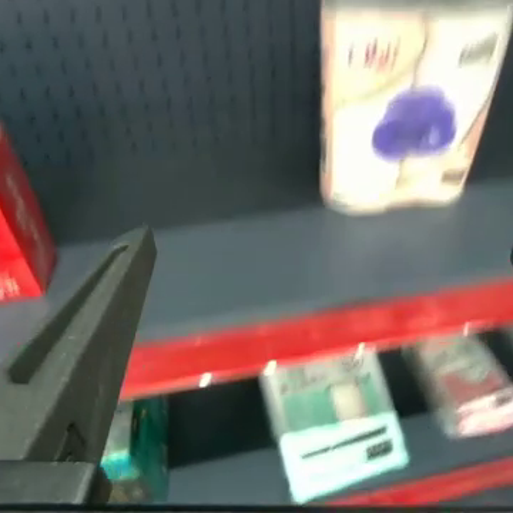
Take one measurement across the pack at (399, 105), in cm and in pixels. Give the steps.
Physical size ~ 14.9 cm
Edge pixels: (324, 105), (488, 107)
Size in the image = sqrt((488 - 324)**2 + (107 - 105)**2) = 164 px
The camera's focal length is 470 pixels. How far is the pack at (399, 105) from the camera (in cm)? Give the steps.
Distance from the camera = focal length * physical size / size in the image = 470 * 14.9 / 164 = 42.7 cm
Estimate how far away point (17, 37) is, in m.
0.477
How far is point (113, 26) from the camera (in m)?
0.489
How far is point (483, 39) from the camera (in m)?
0.379
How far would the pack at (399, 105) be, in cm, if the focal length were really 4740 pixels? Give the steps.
Distance from the camera = focal length * physical size / size in the image = 4740 * 14.9 / 164 = 430.6 cm
